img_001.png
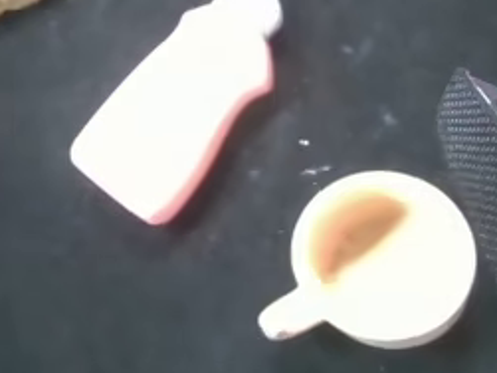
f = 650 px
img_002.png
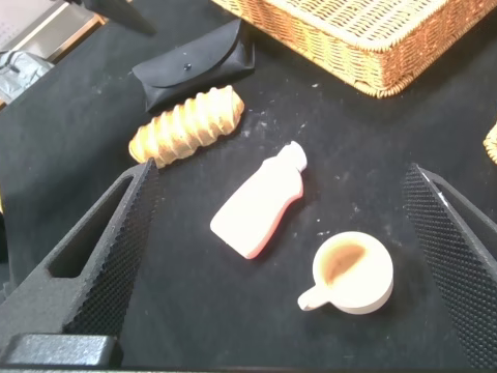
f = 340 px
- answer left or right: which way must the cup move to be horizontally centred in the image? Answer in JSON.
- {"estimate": "left"}
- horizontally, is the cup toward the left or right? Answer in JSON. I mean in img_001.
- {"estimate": "right"}
